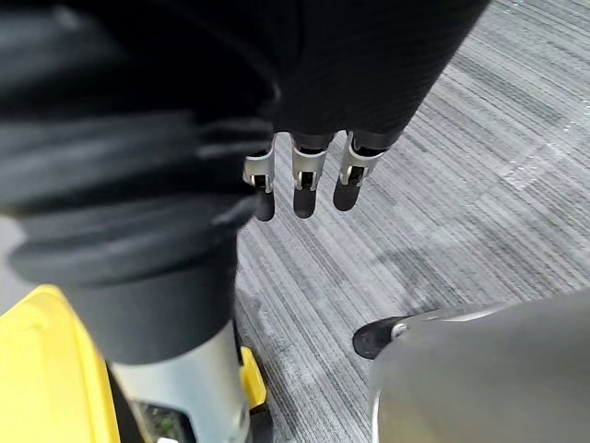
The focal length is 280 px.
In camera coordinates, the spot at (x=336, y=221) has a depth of 24.1 inches.
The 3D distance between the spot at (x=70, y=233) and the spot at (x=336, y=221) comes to 23.0 inches.
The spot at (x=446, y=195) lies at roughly 21.4 inches from the camera.
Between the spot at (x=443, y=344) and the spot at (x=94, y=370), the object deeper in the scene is the spot at (x=94, y=370).
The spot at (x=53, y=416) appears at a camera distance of 9.6 inches.
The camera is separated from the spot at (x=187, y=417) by 2.5 inches.
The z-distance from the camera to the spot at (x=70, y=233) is 1.8 inches.
